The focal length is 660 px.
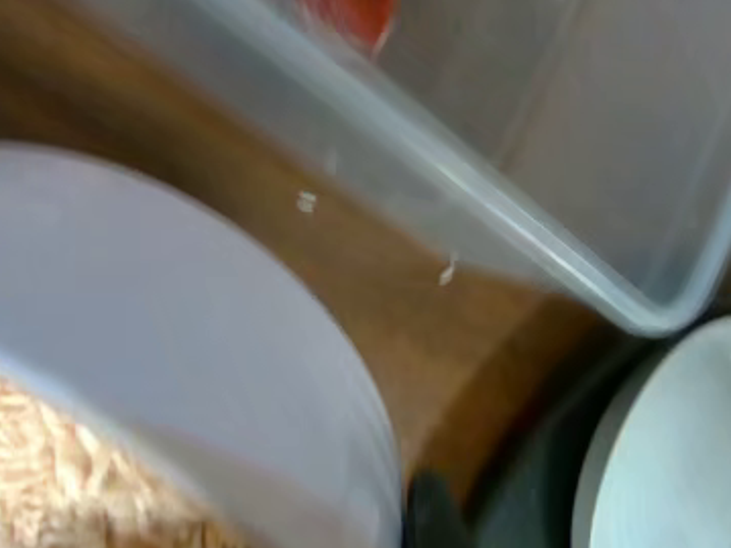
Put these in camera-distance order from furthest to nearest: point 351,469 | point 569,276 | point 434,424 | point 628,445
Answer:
point 628,445 > point 434,424 > point 569,276 > point 351,469

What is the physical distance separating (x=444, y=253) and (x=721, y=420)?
0.205 m

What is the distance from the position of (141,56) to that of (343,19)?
66mm

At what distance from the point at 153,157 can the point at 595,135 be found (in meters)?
0.149

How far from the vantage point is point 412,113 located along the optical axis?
243mm

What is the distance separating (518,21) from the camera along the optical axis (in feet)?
0.863

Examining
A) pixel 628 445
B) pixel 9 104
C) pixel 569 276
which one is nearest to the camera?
pixel 569 276

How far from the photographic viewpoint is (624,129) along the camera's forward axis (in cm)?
22.2

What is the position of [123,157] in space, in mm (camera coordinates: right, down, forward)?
(-71, -34, 198)

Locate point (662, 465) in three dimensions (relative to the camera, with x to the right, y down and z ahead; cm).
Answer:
(15.1, 9.7, 32.6)

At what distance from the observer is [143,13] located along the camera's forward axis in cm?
19.6

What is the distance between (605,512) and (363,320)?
16.2cm

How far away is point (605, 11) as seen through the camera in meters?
0.259

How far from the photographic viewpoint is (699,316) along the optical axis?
33.0cm

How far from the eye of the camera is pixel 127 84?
0.644ft

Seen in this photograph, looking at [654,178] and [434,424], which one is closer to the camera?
[654,178]

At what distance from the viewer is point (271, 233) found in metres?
0.223

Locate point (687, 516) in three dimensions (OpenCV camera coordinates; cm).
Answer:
(17.2, 13.0, 34.3)

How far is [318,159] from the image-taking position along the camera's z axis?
22.8cm

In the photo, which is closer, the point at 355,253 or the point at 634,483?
the point at 355,253

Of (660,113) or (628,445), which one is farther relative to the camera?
(628,445)

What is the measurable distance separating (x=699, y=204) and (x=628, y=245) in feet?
0.075

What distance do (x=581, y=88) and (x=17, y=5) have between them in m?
0.190
